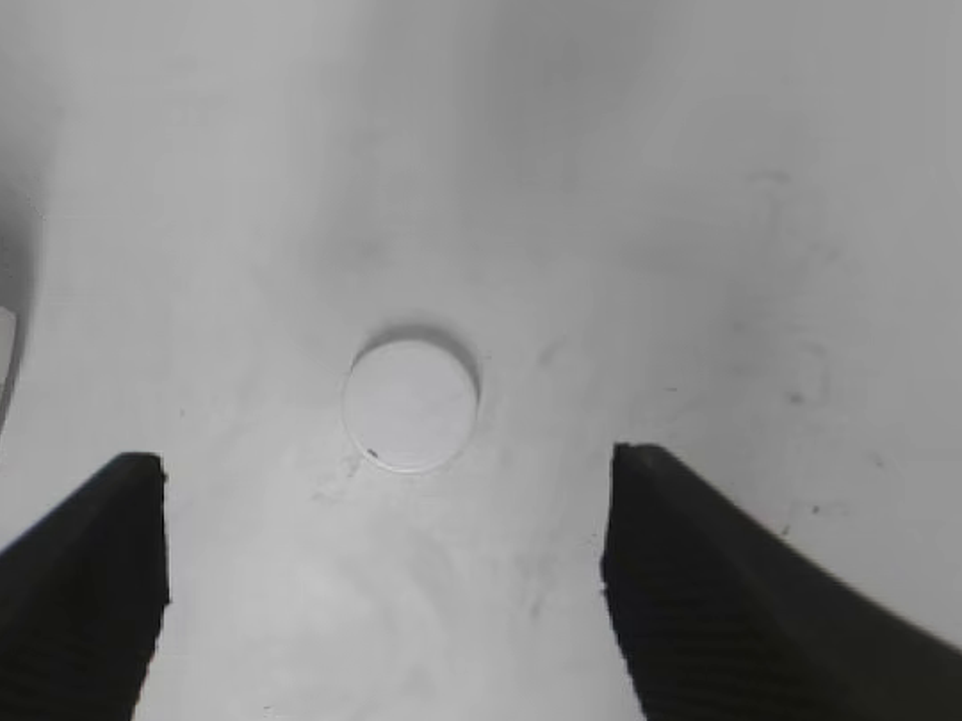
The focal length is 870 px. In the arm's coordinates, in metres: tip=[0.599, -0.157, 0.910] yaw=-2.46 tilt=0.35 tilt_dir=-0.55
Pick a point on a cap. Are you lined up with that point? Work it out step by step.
Cap: pixel (412, 406)
Going straight down, the gripper lands at: (432, 374)
Gap right in the picture ≈ -0.006 m
Gap up in the picture ≈ -0.009 m
Picture right, in the arm's axes = (cos(yaw), sin(yaw)) = (cos(-2.46), sin(-2.46)) = (-0.777, -0.630)
Picture up, in the arm's axes = (-sin(yaw), cos(yaw)) = (0.630, -0.777)
Move = gap right × picture right + gap up × picture up = -0.006 × (-0.777, -0.630) + (-0.009) × (0.630, -0.777) = (-0.001, 0.011) m
New position = tip + move = (0.599, -0.157) + (-0.001, 0.011) = (0.598, -0.146) m
Length of the move = √((-0.001)² + 0.011²) = 0.011 m
Lined up (within 0.02 m)? 0.011 < 0.02, so yes
